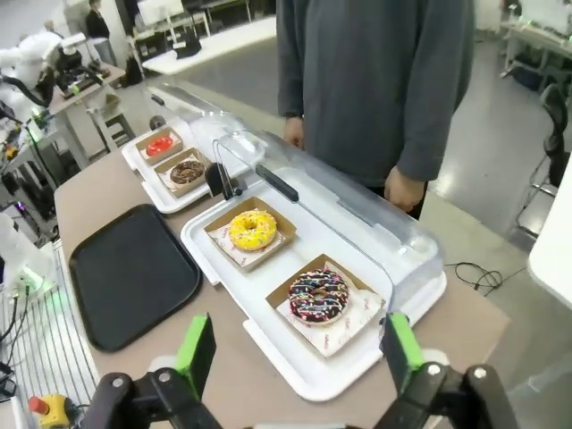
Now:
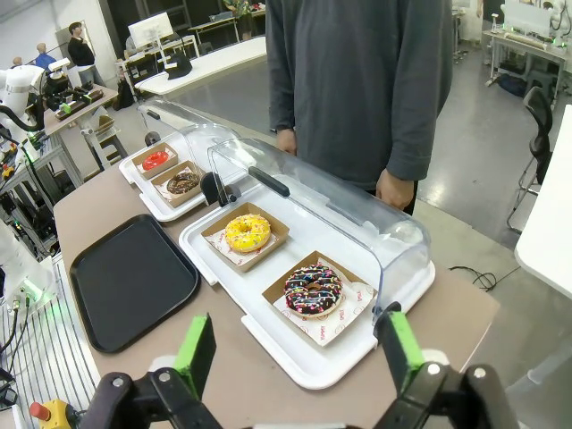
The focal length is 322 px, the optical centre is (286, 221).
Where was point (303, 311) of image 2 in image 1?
[307, 319]
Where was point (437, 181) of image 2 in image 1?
[447, 172]
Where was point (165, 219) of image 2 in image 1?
[168, 210]
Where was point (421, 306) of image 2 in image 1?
[429, 317]
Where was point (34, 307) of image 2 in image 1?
[34, 296]
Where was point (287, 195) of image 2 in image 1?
[296, 199]
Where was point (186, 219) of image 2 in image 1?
[189, 211]
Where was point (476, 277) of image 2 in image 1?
[482, 274]
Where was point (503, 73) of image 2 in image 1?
[518, 66]
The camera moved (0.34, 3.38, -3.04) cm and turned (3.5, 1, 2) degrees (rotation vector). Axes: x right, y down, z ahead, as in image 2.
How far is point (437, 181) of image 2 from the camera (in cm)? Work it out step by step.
Same point in image 1: (447, 172)
Lens distortion: too large to triangulate
Depth ≈ 204.5 cm
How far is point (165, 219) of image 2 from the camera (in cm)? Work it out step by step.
Same point in image 1: (168, 210)
Lens distortion: too large to triangulate
Depth ≈ 72.4 cm
